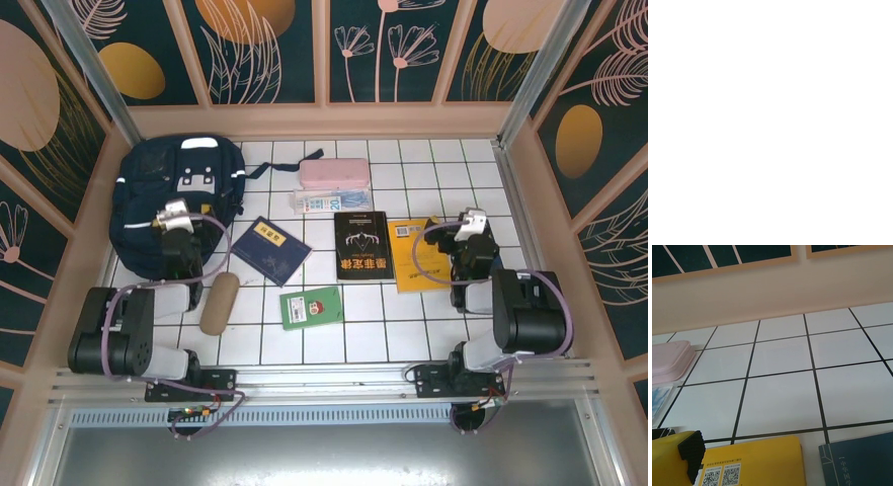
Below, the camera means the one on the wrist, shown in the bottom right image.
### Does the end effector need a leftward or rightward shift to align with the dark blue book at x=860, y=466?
right

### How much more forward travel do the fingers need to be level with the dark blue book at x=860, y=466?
4.4 centimetres

